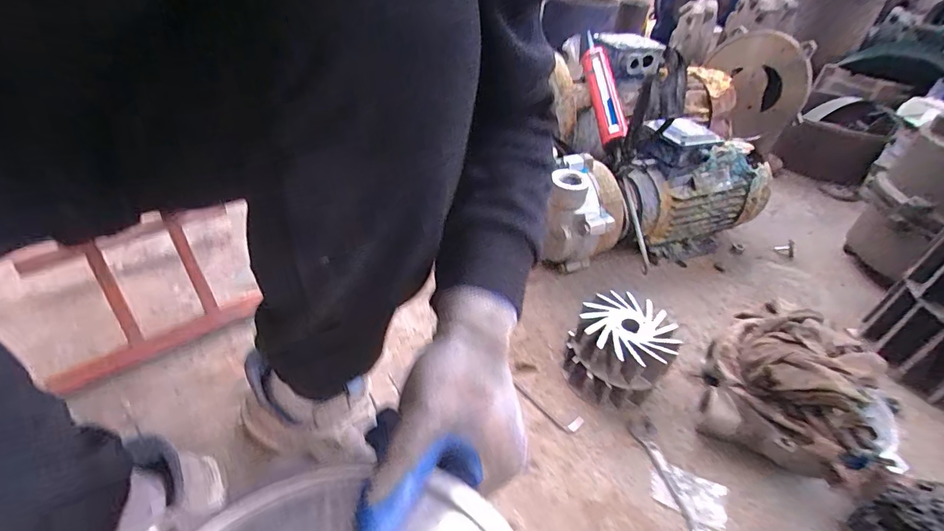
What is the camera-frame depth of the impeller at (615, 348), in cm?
64.4
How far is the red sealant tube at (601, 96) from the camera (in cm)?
88.9
